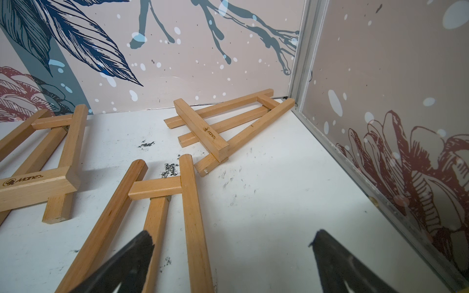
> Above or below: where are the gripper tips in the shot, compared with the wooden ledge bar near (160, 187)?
Below
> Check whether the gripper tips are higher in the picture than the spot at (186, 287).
Yes
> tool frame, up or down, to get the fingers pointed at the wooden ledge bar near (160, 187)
Down
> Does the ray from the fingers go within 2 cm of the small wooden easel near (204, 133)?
No
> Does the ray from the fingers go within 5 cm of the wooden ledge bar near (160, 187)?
No
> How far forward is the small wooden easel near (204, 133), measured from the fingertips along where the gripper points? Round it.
About 0.18 m
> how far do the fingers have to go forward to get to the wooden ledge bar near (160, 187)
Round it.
About 0.10 m
